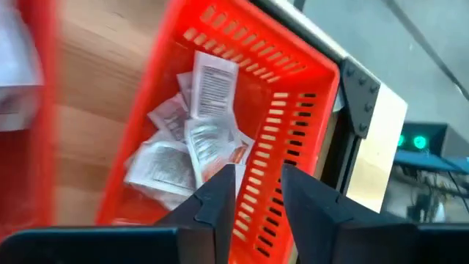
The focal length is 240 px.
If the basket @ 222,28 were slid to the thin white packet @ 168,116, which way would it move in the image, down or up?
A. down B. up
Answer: A. down
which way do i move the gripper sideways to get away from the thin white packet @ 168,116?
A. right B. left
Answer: A. right
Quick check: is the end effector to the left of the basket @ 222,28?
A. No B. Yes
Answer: A. No
